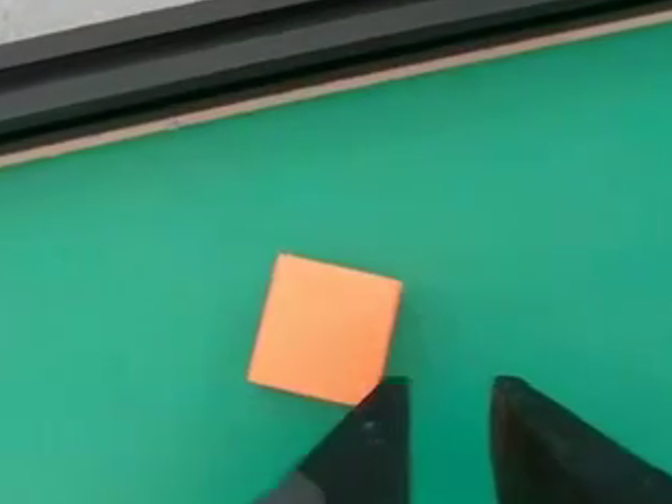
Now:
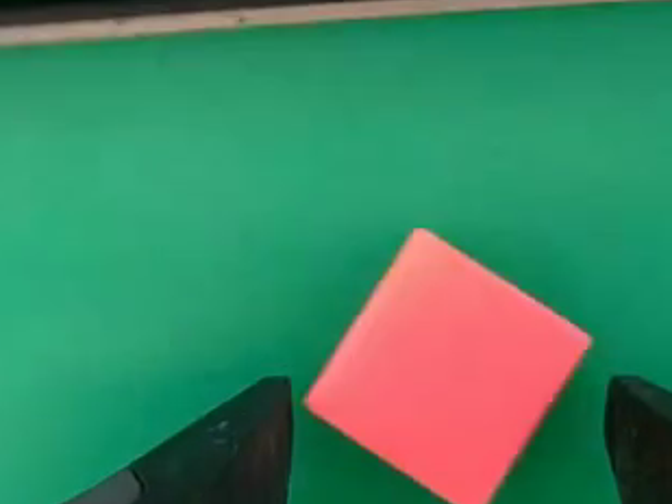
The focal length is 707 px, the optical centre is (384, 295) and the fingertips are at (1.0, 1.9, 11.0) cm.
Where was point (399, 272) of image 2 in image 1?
[276, 282]
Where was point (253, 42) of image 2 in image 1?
[187, 135]
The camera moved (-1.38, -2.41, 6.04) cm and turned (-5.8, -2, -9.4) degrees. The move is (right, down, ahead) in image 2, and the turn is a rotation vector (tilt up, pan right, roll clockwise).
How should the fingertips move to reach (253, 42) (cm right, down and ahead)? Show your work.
Match in image 1: (187, 135)
Lens distortion: small, but there's too little parallax to triangulate reliably
Estimated depth ≈ 11.2 cm
Right of the camera = (x − centre x) × depth / focal length = (253 − 384) × 11.2 / 707 = -2.1 cm
Down from the camera = (y − centre y) × depth / focal length = (42 − 295) × 11.2 / 707 = -4.0 cm
From the fingertips = (right, down, depth) − fingertips = (-2.1, -4.0, 11.2) − (1.0, 1.9, 11.0) = (-3.1, -5.9, 0.2) cm
Is that point where the fingertips would close? no
